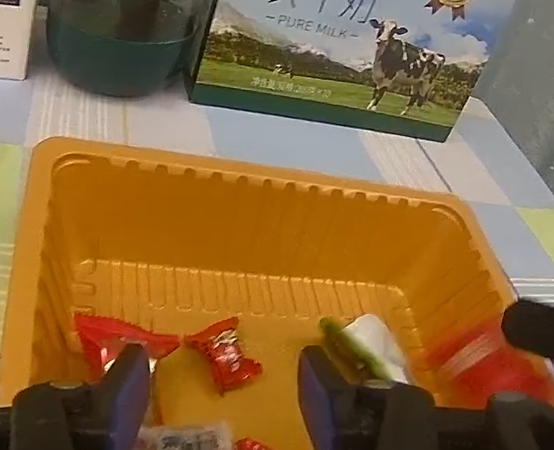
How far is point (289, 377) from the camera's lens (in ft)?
1.064

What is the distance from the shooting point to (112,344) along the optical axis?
0.851 feet

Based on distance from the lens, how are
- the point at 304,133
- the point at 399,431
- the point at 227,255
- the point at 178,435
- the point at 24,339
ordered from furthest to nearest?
the point at 304,133 → the point at 227,255 → the point at 178,435 → the point at 24,339 → the point at 399,431

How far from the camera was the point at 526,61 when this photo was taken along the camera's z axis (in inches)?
31.89

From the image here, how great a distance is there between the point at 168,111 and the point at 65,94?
0.283ft

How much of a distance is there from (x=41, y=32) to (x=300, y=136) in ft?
0.840

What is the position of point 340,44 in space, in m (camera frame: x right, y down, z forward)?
(0.056, -0.156, 0.504)

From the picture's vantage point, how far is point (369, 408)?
0.101 m

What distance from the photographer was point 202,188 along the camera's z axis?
1.081ft

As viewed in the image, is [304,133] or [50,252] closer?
[50,252]

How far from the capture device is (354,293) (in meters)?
0.388

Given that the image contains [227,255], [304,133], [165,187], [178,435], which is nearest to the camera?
[178,435]

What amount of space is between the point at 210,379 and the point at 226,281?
0.235 feet

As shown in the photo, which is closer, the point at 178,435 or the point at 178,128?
the point at 178,435

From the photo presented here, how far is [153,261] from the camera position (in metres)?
0.348

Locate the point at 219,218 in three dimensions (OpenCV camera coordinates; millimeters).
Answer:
(-33, -4, 343)

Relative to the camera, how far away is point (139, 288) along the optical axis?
334mm

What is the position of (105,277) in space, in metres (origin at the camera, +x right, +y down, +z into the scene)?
(-0.097, 0.030, 0.331)

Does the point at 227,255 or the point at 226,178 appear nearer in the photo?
the point at 226,178

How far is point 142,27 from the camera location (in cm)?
43.2

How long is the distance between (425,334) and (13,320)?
0.256m

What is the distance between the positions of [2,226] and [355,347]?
0.219 metres

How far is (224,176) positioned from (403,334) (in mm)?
155
